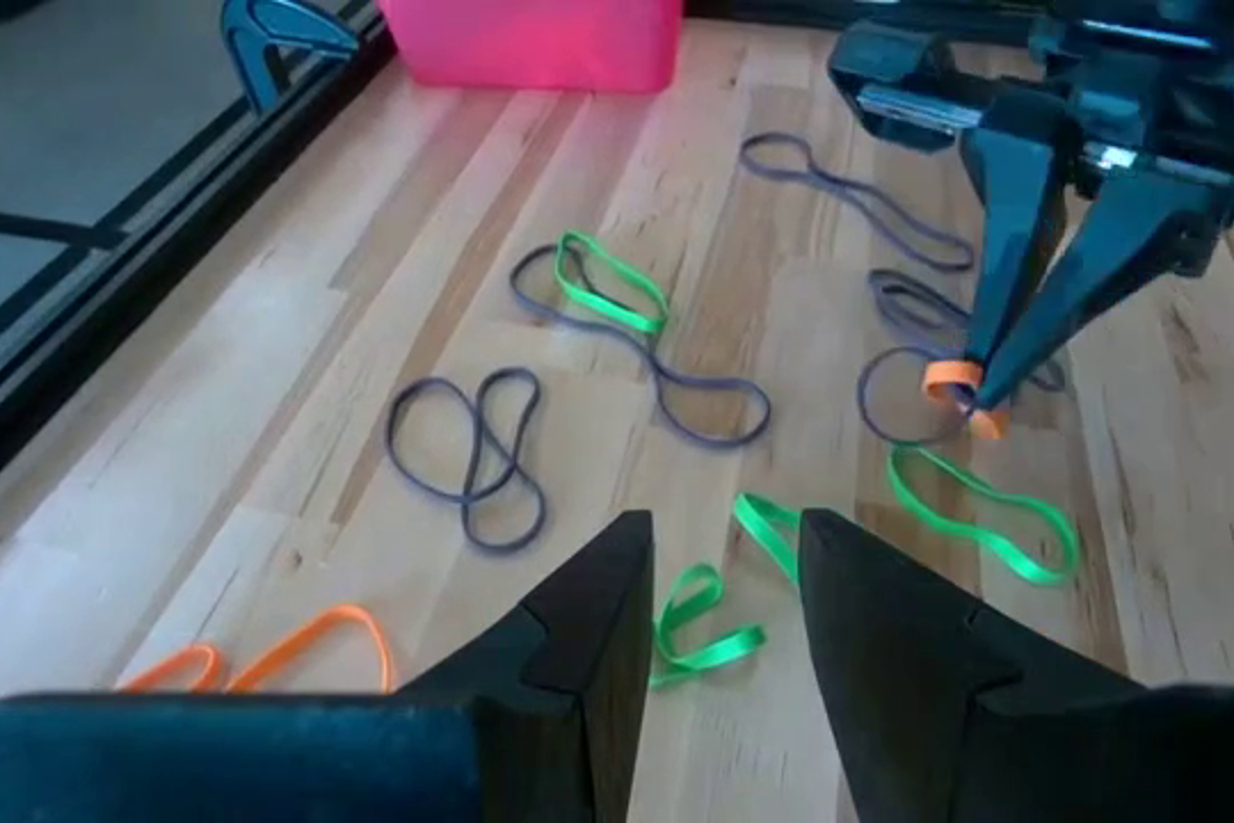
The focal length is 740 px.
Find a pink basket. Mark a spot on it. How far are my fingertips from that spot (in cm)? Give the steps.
Where the fingertips would meet: pixel (736, 547), depth ≈ 11.0 cm
Pink basket: pixel (517, 44), depth ≈ 43.6 cm
Forward = object depth − fingertip depth = 43.6 − 11.0 = 32.6 cm
Right of the fingertips ≈ -9.9 cm
Down from the fingertips ≈ -24.0 cm
Distance = √(forward² + right² + down²) = √(32.6² + (-9.9)² + (-24.0)²) = 41.7 cm
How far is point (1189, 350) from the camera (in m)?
0.320
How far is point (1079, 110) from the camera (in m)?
0.207
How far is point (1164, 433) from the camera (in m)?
0.291
